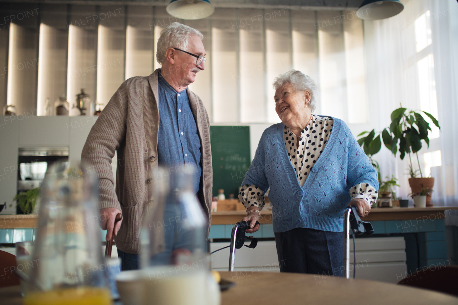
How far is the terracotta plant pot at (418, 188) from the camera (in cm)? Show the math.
Edge pixels: (426, 177), (426, 206)
True size ~ 30.4 cm
Size in pixels = 206 - 177 = 29 px
Focal length ~ 350 px
Distance = focal length * true size / size in pixels = 350 * 30.4 / 29 = 366.9 cm
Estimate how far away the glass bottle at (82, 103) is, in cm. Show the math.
Edge pixels: (83, 88), (83, 115)
True size ~ 39.3 cm
Size in pixels = 115 - 88 = 27 px
Distance = focal length * true size / size in pixels = 350 * 39.3 / 27 = 509.4 cm
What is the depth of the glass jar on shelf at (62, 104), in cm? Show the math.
Edge pixels: (61, 96), (61, 115)
True size ~ 27.1 cm
Size in pixels = 115 - 96 = 19 px
Distance = focal length * true size / size in pixels = 350 * 27.1 / 19 = 499.2 cm
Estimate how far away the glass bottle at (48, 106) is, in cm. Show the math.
Edge pixels: (47, 97), (48, 115)
True size ~ 27.4 cm
Size in pixels = sqrt((48 - 47)**2 + (115 - 97)**2) = 18 px
Distance = focal length * true size / size in pixels = 350 * 27.4 / 18 = 532.8 cm
